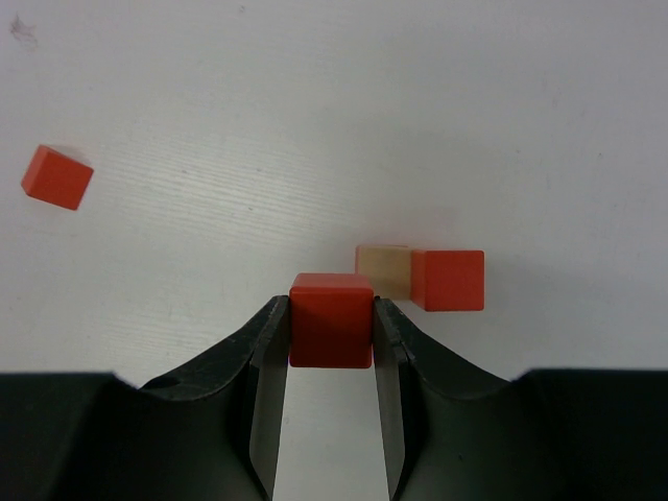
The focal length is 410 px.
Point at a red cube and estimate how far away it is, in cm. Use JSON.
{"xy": [446, 277], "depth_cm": 19.5}
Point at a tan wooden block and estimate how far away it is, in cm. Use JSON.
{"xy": [383, 263], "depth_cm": 22.4}
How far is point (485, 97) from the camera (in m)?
0.265
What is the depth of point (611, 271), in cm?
27.1
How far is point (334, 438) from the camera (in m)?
0.271
